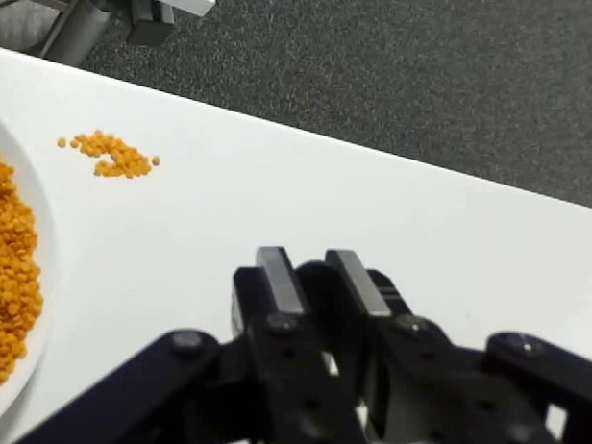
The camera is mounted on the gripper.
(1) Estimate the camera's range to the spot at pixel 128,166.
Solution: 347 mm.
(2) Tell me the distance from the viewpoint to the spot at pixel 57,362.
Solution: 294 mm.
(3) Is distance camera to the spot at pixel 314,22 smaller than 3900 mm? (Y/N)
Solution: Y.
(4) How much depth separates the spot at pixel 508,437 from the spot at pixel 440,335?
Solution: 35 mm.
